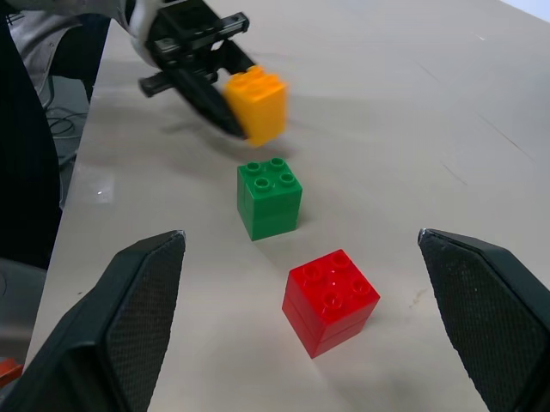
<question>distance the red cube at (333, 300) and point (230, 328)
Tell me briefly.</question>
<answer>Roughly 5.7 cm.</answer>
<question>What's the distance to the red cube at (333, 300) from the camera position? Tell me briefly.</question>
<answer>I'd estimate 14.3 cm.</answer>
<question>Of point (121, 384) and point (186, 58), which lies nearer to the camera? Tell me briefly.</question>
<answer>Point (121, 384) is in front.</answer>
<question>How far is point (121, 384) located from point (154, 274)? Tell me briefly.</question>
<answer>roughly 2.3 cm</answer>
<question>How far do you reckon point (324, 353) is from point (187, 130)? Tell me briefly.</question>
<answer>approx 19.9 cm</answer>
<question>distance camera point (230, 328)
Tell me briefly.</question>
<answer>16.8 cm.</answer>
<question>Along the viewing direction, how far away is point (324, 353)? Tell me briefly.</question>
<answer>It's 16.6 cm away.</answer>
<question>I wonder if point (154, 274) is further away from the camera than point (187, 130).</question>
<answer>no</answer>
